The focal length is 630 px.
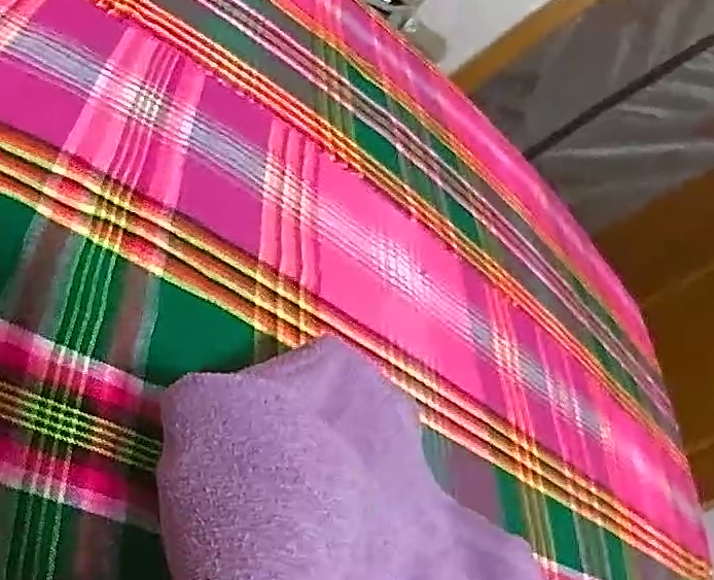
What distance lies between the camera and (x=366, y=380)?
0.615 ft

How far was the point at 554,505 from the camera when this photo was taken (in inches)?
11.96

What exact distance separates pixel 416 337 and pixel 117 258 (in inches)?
5.63

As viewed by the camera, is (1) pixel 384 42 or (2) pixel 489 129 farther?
(2) pixel 489 129

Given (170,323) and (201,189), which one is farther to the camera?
(201,189)

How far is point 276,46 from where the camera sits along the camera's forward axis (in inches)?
13.47

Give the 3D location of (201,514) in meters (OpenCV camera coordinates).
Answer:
(-0.030, 0.043, 0.114)

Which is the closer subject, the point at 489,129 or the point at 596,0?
the point at 489,129

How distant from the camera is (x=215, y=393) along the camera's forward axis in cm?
14.3

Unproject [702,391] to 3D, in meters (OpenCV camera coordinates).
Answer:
(0.832, 0.190, 1.352)

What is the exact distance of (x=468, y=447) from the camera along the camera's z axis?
0.265 meters

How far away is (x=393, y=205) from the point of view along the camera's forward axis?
1.090 feet

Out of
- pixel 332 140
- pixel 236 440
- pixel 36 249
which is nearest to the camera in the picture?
pixel 236 440

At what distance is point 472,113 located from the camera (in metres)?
0.610

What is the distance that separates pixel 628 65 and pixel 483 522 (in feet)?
5.792

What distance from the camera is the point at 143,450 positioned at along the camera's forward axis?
147mm

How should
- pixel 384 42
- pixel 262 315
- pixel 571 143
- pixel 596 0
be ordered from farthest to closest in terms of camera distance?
pixel 571 143
pixel 596 0
pixel 384 42
pixel 262 315

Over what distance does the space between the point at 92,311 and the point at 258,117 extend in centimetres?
15.0

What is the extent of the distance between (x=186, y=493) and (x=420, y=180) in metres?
0.297

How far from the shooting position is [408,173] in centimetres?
37.9

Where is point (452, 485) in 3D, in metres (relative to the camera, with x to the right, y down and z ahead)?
(0.039, 0.075, 0.240)

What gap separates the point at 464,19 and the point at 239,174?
1260 millimetres

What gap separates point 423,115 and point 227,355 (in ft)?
1.112
